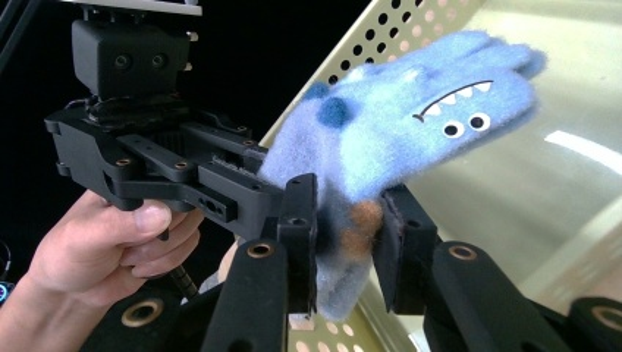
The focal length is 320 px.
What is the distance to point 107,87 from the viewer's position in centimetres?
16.2

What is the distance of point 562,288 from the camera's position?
12.9 centimetres

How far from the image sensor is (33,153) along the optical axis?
74.0 cm

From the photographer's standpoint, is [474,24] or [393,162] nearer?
[393,162]

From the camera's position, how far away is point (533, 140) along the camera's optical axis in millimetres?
199

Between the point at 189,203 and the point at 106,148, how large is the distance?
4.2 centimetres

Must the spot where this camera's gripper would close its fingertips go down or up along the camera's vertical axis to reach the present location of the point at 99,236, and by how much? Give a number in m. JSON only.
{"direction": "down", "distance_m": 0.024}

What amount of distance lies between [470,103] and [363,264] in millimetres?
52

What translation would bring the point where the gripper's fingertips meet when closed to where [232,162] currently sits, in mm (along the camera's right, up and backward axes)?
(-52, 14, -63)

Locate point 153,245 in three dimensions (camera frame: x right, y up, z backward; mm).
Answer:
(-92, -41, -186)

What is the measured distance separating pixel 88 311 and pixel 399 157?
0.738 ft

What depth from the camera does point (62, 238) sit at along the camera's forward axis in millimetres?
167

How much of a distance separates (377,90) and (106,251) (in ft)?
0.520

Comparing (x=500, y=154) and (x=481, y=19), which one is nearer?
(x=500, y=154)

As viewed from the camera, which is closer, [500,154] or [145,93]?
[145,93]

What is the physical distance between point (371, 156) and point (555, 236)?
0.145 metres

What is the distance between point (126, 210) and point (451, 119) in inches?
5.27

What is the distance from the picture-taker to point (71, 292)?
0.186 metres

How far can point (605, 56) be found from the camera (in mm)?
190

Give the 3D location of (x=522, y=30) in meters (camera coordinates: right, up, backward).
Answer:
(0.159, 0.109, -0.237)

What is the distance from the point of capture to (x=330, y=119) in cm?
10.7

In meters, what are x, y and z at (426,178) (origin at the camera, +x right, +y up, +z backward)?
(0.088, -0.002, -0.244)

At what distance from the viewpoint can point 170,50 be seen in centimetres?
17.8

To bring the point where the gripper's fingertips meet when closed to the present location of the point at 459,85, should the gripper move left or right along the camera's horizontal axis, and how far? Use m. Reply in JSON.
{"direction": "right", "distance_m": 0.031}

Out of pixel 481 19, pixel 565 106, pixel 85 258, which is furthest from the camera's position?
pixel 481 19

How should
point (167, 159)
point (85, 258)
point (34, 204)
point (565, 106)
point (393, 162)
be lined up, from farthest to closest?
point (34, 204), point (565, 106), point (85, 258), point (167, 159), point (393, 162)

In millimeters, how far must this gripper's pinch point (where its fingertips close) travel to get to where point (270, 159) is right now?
37
